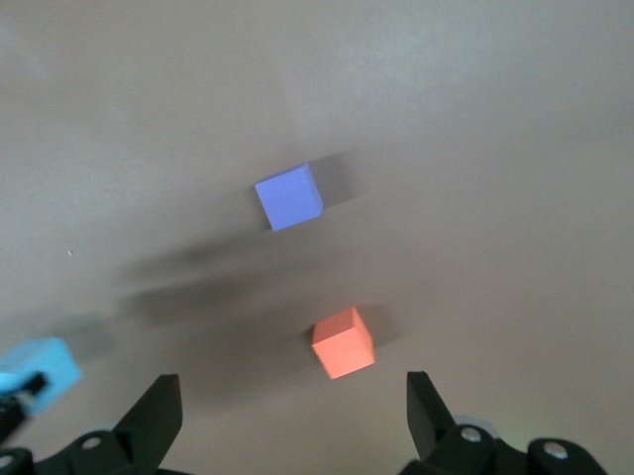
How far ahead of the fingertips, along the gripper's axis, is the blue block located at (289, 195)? Approx. 28.8 cm
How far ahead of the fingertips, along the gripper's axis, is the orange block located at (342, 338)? Approx. 32.4 cm
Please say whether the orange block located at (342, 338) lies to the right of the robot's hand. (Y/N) Y
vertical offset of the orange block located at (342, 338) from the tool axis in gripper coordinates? Down: 10.8 cm
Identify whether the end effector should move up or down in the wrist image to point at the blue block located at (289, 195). Up
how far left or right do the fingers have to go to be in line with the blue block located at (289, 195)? Left: 2.0 cm
